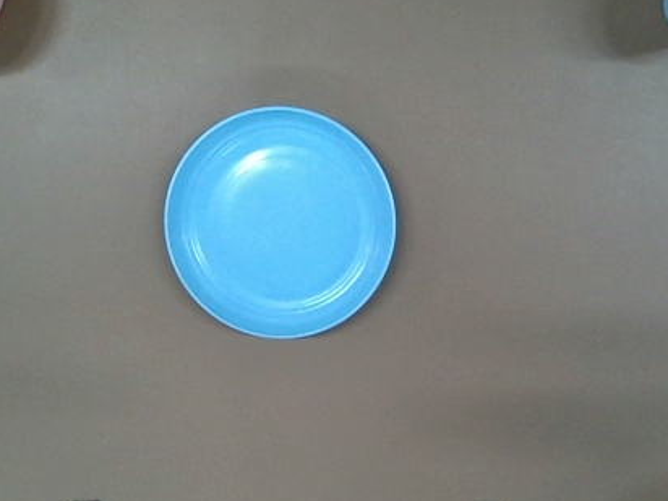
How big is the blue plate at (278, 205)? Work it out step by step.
True size ≈ 19.9 cm
Edges: (280, 107), (280, 338)
Apparent size = 338 - 107 = 231 px
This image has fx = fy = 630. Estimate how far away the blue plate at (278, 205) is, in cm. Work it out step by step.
Distance from the camera = focal length · true size / apparent size = 630 · 19.9 / 231 = 54.3 cm
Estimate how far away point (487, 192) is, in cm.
54.8
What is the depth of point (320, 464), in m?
0.60
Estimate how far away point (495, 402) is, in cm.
58.4
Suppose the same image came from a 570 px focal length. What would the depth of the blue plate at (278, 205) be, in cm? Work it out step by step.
Distance from the camera = focal length · true size / apparent size = 570 · 19.9 / 231 = 49.1 cm
